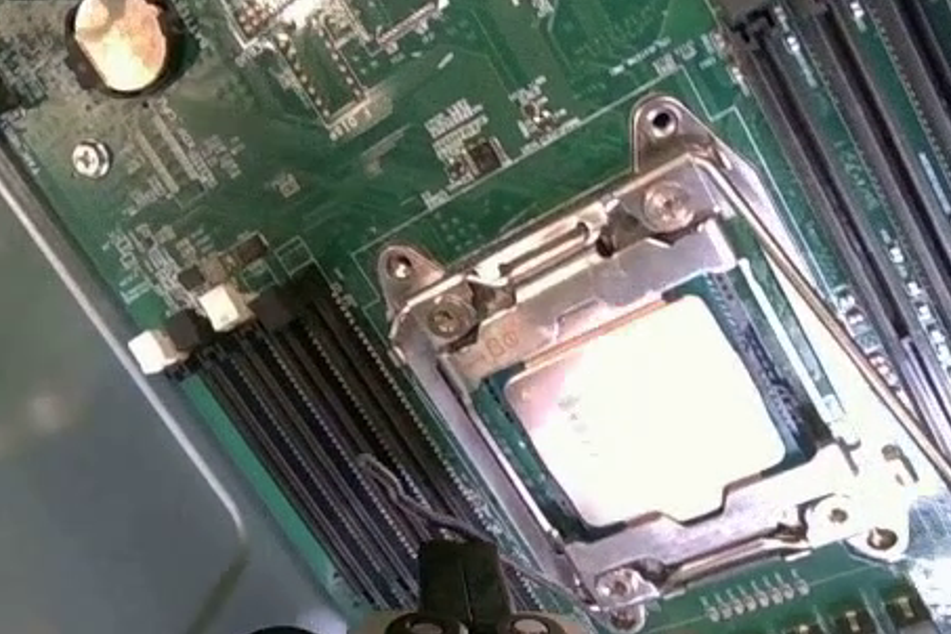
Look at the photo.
> Give your best guess for how wide the cpu is. Round it. Reply in plain English.
I'd estimate 0.04 m.
> From the camera, how far is the coin battery? Round it. Reply in plain English.
Depth: 0.16 m.
> Depth to the green board, please. Round it. Reply in plain English.
It's about 0.16 m away.
